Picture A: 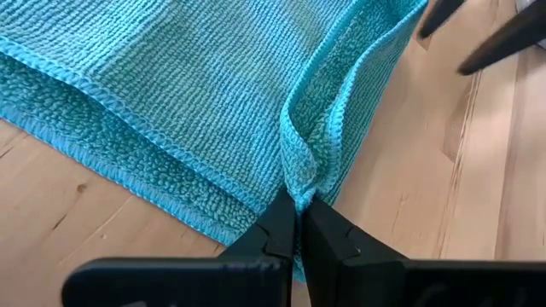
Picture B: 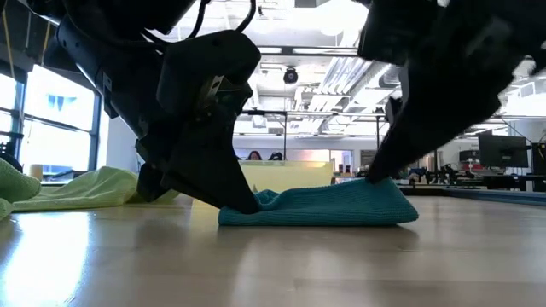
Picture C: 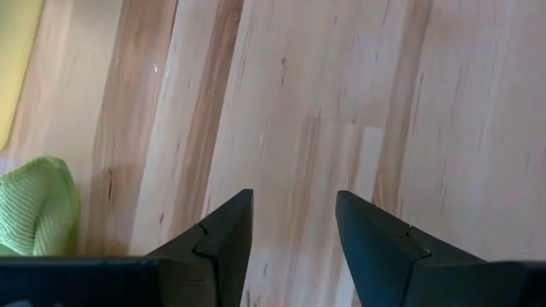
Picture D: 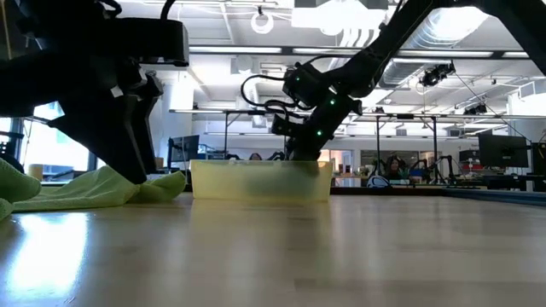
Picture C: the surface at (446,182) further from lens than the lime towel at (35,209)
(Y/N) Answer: N
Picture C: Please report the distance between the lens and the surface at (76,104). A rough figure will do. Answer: 187 millimetres
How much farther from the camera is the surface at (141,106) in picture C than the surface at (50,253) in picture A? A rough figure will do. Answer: 96 millimetres
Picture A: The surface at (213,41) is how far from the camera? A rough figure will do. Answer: 112 millimetres
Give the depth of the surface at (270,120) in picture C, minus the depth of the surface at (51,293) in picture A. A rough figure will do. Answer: 76 millimetres
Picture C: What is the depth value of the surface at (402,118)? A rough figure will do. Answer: 133 millimetres
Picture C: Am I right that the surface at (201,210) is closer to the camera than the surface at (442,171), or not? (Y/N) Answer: N
